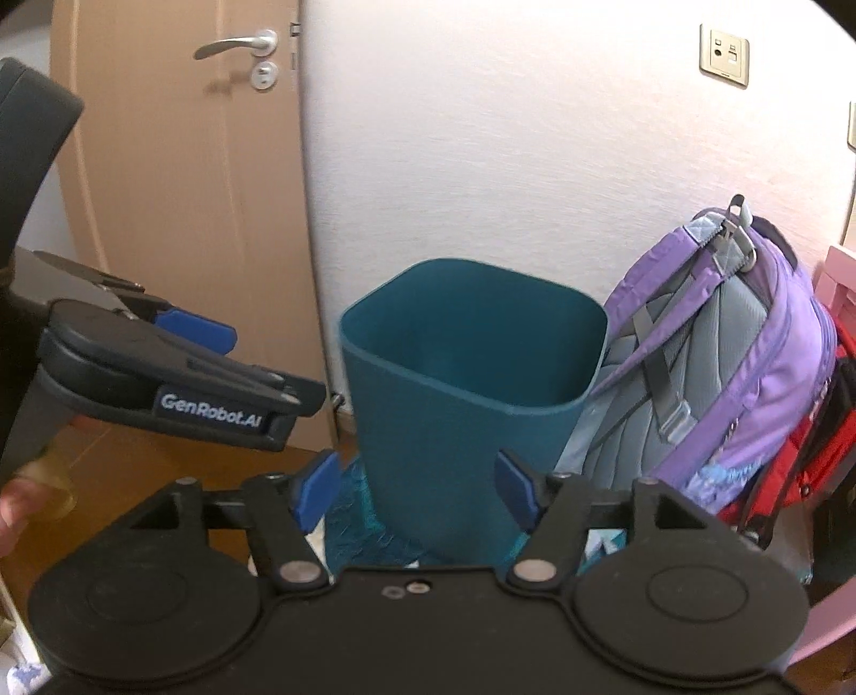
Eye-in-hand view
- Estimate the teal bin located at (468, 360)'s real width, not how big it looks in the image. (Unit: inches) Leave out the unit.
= 7.5
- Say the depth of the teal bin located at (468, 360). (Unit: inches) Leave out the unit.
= 20.7
